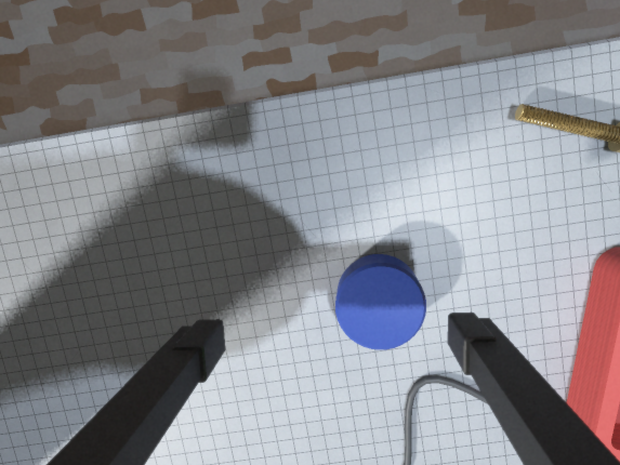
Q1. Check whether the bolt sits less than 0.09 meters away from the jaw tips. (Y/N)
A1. N.

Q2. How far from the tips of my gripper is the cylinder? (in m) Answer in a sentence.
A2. The Euclidean distance from the gripper fingertips to the cylinder is 0.052 meters.

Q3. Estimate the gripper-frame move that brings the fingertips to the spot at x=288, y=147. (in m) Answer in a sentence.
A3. The fingertips will meet the spot at x=288, y=147 after a gripper-frame move of 0.026 meters left, 0.065 meters up and 0.070 meters forward.

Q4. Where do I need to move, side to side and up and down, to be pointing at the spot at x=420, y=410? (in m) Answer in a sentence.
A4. Lining up the fingers on the spot at x=420, y=410 means moving them 0.045 meters right and 0.078 meters down.

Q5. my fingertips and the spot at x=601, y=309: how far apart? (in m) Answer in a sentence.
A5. The spot at x=601, y=309 lies roughly 0.141 meters from the fingertips.

